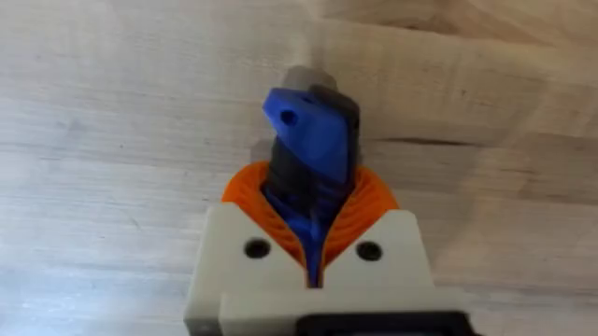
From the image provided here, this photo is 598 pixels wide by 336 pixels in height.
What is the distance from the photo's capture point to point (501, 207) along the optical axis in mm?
220

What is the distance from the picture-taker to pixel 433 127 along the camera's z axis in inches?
7.48

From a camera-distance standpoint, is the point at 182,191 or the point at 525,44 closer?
the point at 525,44

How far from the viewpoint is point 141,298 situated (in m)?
0.26

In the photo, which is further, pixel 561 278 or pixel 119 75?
pixel 561 278

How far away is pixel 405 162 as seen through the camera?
20.2 centimetres

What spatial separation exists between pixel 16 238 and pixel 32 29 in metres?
0.14

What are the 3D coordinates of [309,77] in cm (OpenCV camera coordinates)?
(0.3, -4.4, 17.5)

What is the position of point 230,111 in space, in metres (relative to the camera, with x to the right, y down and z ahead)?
(-0.039, -0.028, 0.185)

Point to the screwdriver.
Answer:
(311,148)

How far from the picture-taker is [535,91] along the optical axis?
180 mm

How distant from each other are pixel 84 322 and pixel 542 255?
1.143 ft

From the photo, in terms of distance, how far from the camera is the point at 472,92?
0.18 m

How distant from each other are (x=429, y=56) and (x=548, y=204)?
0.13 metres

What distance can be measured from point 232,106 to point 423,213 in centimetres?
13.7

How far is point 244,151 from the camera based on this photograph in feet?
0.65

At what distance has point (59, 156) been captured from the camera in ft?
0.65

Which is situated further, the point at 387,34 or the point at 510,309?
the point at 510,309
